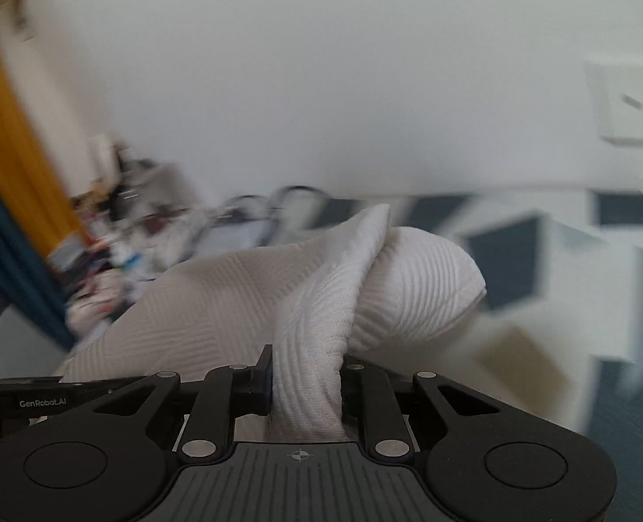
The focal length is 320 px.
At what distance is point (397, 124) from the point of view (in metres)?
0.432

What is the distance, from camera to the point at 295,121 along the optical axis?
52.4cm

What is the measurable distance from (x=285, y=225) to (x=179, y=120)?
0.371 metres

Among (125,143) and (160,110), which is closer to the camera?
(160,110)

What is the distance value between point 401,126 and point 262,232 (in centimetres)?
33.7

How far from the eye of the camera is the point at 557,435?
0.167 feet

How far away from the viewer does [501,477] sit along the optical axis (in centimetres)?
4.3

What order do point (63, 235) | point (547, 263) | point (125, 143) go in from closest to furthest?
point (547, 263) < point (125, 143) < point (63, 235)

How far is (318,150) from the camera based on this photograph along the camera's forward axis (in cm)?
54.6

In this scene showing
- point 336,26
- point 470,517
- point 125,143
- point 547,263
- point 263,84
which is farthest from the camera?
point 125,143

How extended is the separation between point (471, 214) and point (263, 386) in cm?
37.3

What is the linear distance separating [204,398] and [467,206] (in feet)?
1.337

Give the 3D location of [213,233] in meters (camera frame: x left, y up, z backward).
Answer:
(0.256, 0.066, -0.754)

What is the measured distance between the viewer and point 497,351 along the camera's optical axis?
233 mm

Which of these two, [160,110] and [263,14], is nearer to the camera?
[263,14]

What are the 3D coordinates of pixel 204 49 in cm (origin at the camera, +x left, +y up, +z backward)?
(20.7, 39.2, -48.7)

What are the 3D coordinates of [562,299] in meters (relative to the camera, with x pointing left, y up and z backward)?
(-0.213, -0.031, -0.231)

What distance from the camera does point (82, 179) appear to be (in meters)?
1.056

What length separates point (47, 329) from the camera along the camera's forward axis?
1.040 m

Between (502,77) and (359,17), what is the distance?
0.636 ft

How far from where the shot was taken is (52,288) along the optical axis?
3.337 feet

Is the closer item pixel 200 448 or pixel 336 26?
pixel 200 448

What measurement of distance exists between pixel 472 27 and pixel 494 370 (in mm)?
358
